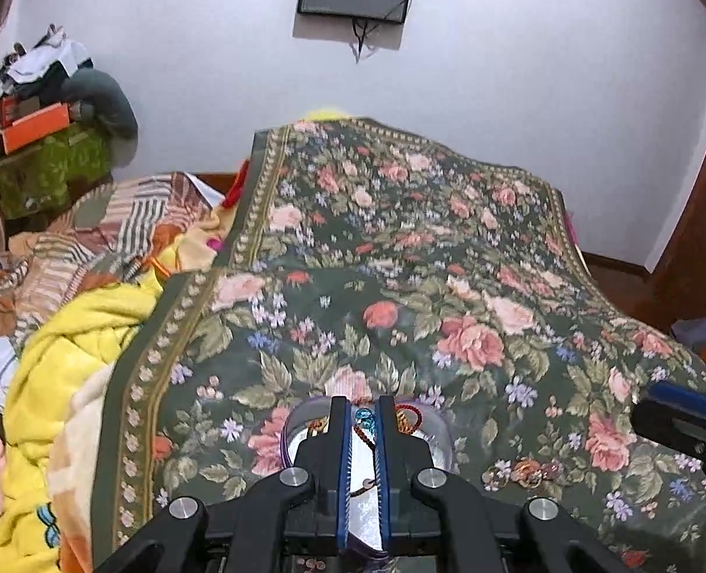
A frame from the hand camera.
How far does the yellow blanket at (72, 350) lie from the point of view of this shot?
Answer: 28.4 cm.
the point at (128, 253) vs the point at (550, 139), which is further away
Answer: The point at (550, 139).
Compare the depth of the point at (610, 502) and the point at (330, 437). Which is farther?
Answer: The point at (610, 502).
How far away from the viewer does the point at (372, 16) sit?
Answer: 104.7 cm.
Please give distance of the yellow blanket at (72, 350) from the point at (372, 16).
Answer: 135.2 cm.
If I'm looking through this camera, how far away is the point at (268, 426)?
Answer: 21.4 cm.
